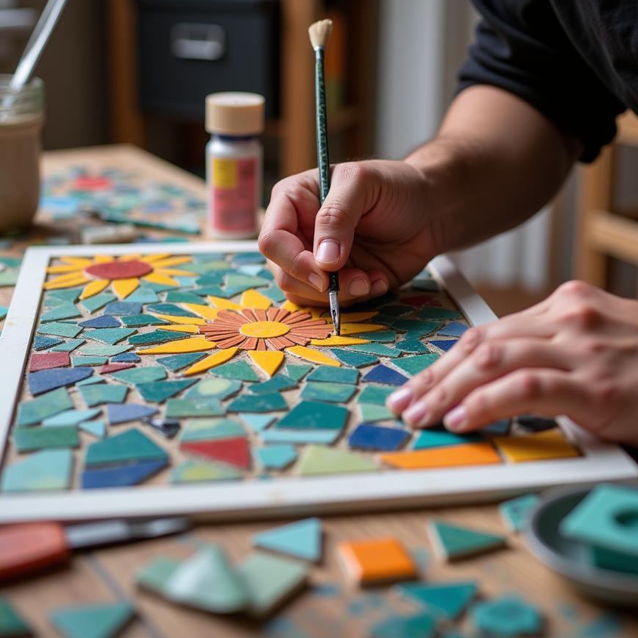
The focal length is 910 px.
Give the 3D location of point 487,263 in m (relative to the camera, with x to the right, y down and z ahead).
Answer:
(0.50, -0.16, 2.66)

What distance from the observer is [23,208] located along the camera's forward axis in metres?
1.06

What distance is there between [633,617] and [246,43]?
198 cm

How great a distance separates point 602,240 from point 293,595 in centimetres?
187

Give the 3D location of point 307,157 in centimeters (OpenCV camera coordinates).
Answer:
(-3, -41, 230)

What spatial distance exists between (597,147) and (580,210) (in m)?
1.21

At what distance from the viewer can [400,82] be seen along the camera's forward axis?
2.49m

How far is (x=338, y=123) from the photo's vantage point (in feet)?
8.02

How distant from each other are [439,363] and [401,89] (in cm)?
202

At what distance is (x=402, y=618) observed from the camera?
0.42 metres

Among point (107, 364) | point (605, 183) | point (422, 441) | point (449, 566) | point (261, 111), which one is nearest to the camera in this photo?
point (449, 566)

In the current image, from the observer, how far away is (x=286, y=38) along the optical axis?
2230mm

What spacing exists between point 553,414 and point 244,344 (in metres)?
0.26

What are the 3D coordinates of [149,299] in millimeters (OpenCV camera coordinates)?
(-152, -18, 819)

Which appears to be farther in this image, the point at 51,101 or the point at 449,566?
the point at 51,101

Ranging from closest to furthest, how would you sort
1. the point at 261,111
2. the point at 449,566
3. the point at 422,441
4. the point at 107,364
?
1. the point at 449,566
2. the point at 422,441
3. the point at 107,364
4. the point at 261,111

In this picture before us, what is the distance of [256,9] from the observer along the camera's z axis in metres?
2.17

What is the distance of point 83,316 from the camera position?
78cm

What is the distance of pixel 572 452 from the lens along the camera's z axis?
555mm

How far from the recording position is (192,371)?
0.66 meters

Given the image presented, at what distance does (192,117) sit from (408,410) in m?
1.88

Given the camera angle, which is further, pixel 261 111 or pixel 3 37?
pixel 3 37

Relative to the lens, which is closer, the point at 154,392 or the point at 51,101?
the point at 154,392
